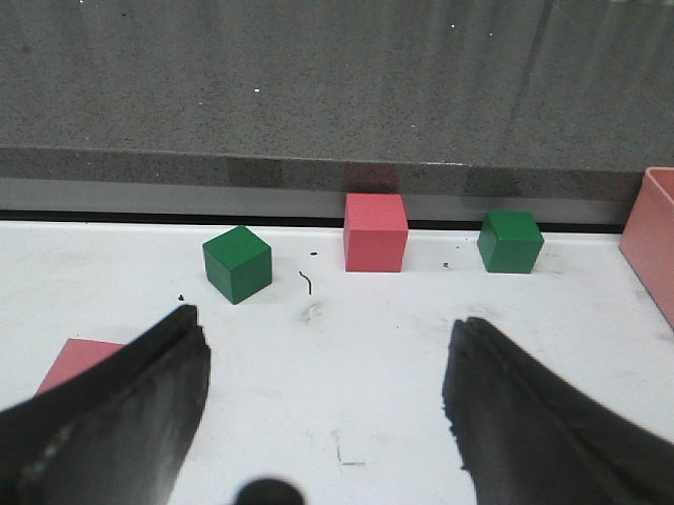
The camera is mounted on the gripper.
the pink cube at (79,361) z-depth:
14.9 inches
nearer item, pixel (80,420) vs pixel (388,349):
Pixel (80,420)
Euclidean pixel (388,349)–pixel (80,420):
16.6 inches
